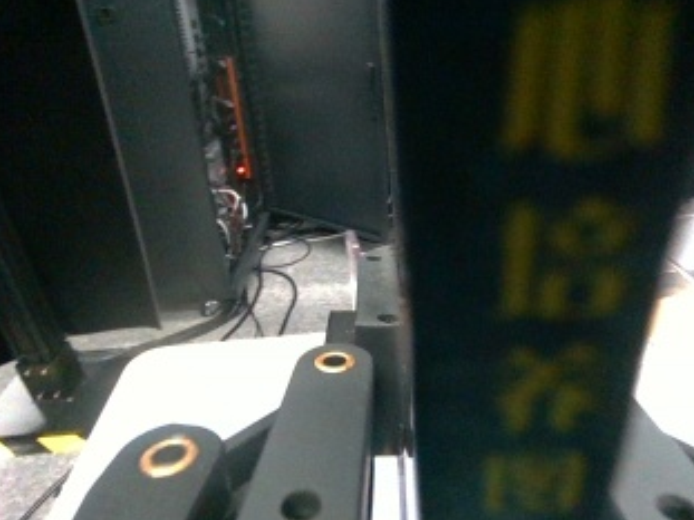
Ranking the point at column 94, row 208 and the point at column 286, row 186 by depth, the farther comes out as the point at column 286, row 186.
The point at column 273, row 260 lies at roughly 1.87 m from the camera.
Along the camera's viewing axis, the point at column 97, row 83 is 1.04 m out.
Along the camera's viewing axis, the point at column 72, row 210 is 1.18 m out.
